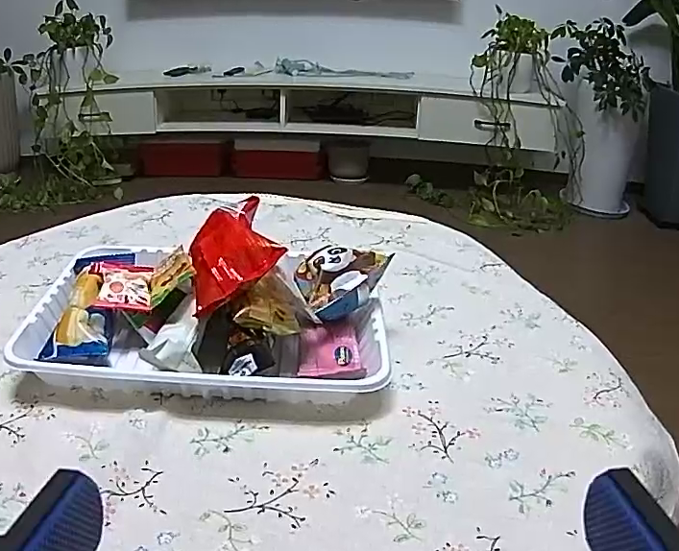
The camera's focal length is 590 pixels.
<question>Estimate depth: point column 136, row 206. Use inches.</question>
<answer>28.5in</answer>
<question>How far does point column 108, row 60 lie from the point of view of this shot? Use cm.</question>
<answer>228.2cm</answer>
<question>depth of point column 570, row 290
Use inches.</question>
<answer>67.4in</answer>
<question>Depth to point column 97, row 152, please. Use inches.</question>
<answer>84.1in</answer>
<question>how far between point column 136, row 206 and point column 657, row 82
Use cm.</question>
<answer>247.3cm</answer>
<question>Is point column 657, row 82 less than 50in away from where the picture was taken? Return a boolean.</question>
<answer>False</answer>
